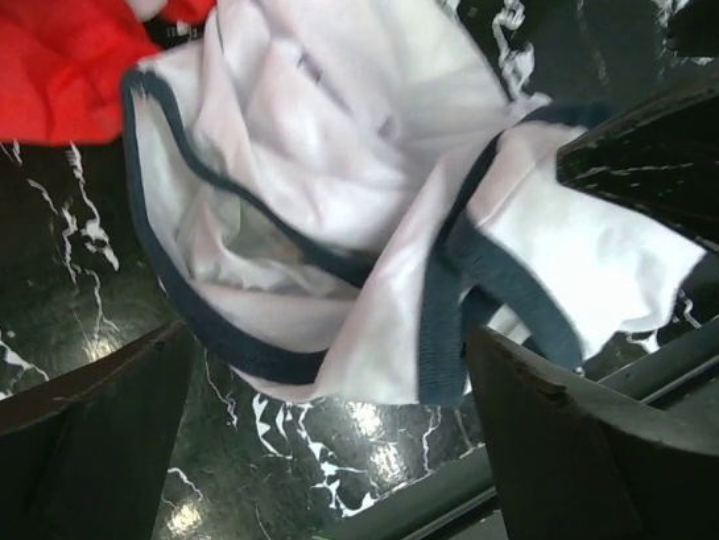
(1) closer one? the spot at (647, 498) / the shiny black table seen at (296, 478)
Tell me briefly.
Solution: The spot at (647, 498), I think.
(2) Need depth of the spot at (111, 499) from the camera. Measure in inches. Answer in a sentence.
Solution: Its depth is about 3.7 in.
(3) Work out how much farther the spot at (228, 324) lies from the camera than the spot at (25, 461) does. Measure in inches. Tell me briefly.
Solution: Close to 6.3 in.
